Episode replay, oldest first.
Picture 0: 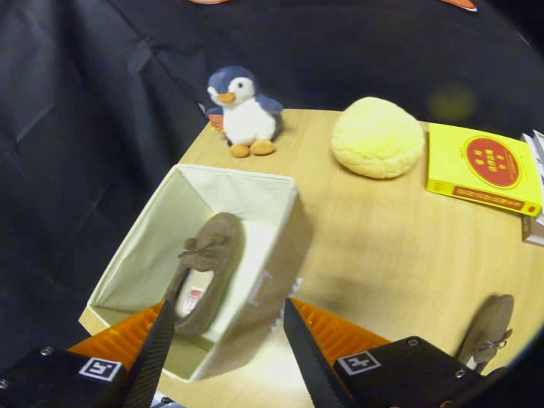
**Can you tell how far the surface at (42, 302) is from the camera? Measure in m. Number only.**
0.508

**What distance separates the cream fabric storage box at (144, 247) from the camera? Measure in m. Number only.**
0.316

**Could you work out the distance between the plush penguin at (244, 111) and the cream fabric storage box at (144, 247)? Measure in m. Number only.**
0.364

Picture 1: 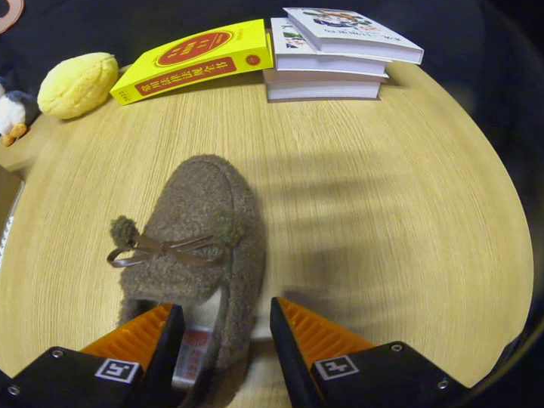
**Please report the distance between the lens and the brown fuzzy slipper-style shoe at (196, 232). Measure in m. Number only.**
0.142

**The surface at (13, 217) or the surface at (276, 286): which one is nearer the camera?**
surface at (276, 286)

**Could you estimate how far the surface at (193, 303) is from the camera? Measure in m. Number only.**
0.124

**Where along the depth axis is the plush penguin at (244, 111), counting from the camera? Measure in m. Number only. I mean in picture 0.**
0.484

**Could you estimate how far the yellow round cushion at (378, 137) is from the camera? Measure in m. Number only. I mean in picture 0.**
0.362

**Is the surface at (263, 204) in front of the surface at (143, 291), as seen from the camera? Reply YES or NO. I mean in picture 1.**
NO

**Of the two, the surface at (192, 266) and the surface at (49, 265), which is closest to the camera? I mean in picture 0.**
surface at (192, 266)

